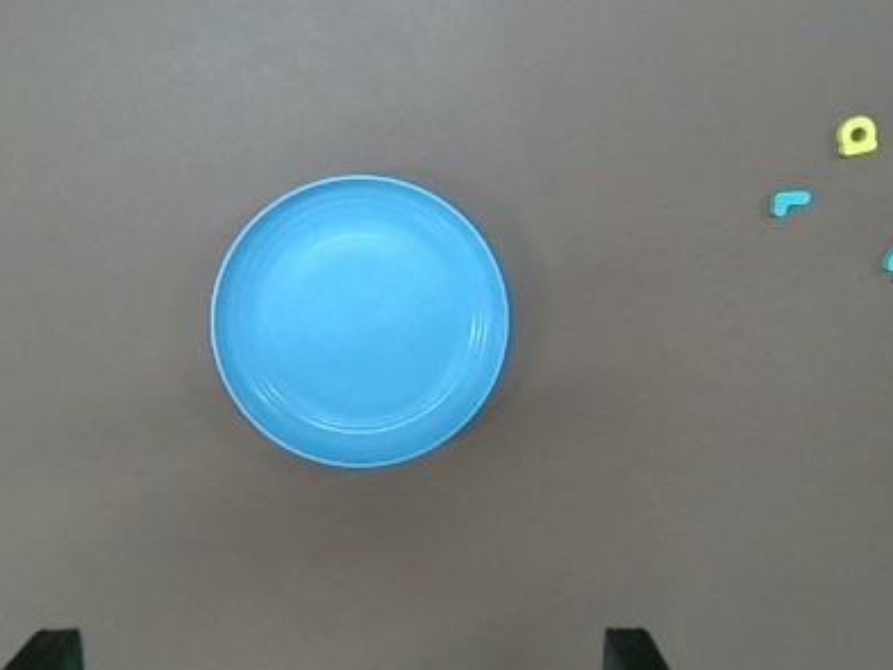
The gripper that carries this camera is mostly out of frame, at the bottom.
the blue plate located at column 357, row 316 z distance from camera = 604 mm.
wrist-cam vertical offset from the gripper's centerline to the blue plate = Up 22 mm.
